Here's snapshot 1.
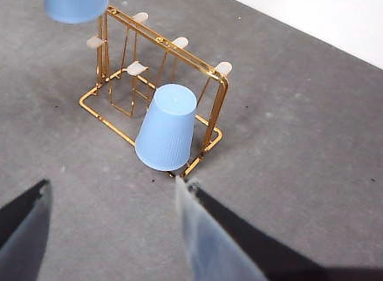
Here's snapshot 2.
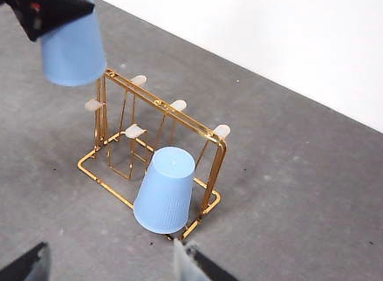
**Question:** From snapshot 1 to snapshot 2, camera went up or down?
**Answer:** Up

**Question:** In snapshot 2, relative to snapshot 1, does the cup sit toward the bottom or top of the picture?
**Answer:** Bottom

